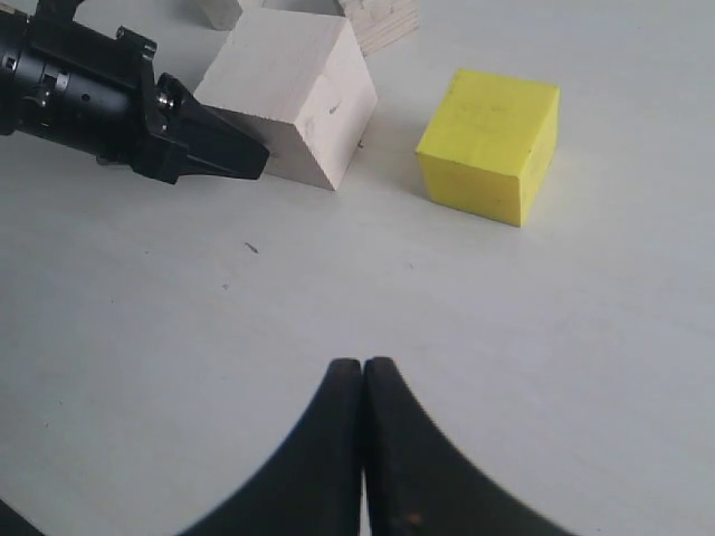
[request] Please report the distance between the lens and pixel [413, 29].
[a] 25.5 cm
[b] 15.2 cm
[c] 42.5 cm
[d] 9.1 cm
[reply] c
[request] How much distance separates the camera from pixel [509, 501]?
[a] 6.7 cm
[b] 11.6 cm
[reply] a
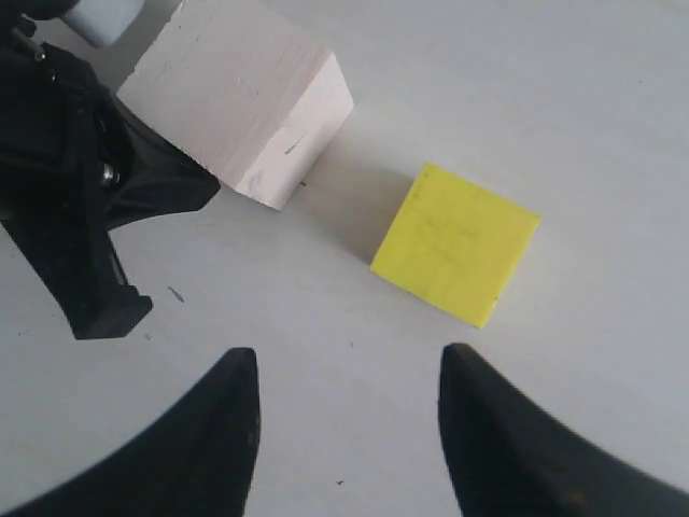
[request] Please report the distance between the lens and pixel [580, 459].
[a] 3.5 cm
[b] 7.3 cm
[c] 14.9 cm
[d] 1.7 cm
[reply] b
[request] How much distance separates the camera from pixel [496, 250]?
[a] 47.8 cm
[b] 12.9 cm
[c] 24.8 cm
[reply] c
